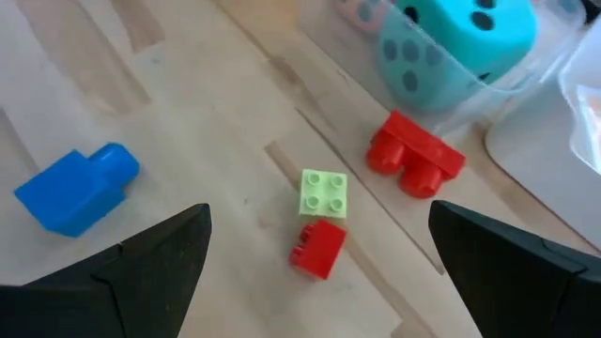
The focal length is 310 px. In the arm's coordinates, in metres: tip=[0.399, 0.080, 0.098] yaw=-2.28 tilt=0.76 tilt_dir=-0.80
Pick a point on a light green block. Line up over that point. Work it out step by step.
Light green block: pixel (323, 192)
Where the gripper would land: (306, 249)
Gap right in the picture ≈ 0.013 m
Gap up in the picture ≈ 0.040 m
Picture right, in the arm's axes = (cos(yaw), sin(yaw)) = (cos(-2.28), sin(-2.28)) = (-0.651, -0.759)
Picture up, in the arm's axes = (-sin(yaw), cos(yaw)) = (0.759, -0.651)
Move = gap right × picture right + gap up × picture up = 0.013 × (-0.651, -0.759) + 0.040 × (0.759, -0.651) = (0.022, -0.036) m
Target = tip + move = (0.399, 0.080) + (0.022, -0.036) = (0.421, 0.044) m
Distance to move = √(0.022² + (-0.036)²) = 0.042 m
Already lined up (within 0.02 m)? 0.042 ≥ 0.02, so no
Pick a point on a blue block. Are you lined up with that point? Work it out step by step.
Blue block: pixel (76, 188)
Where the gripper would land: (306, 249)
Gap right in the picture ≈ -0.134 m
Gap up in the picture ≈ 0.030 m
Picture right, in the arm's axes = (cos(yaw), sin(yaw)) = (cos(-2.28), sin(-2.28)) = (-0.651, -0.759)
Picture up, in the arm's axes = (-sin(yaw), cos(yaw)) = (0.759, -0.651)
Move = gap right × picture right + gap up × picture up = -0.134 × (-0.651, -0.759) + 0.030 × (0.759, -0.651) = (0.110, 0.082) m
Target = tip + move = (0.399, 0.080) + (0.110, 0.082) = (0.509, 0.162) m
Distance to move = √(0.110² + 0.082²) = 0.137 m
Lined up (within 0.02 m)? 0.137 ≥ 0.02, so no
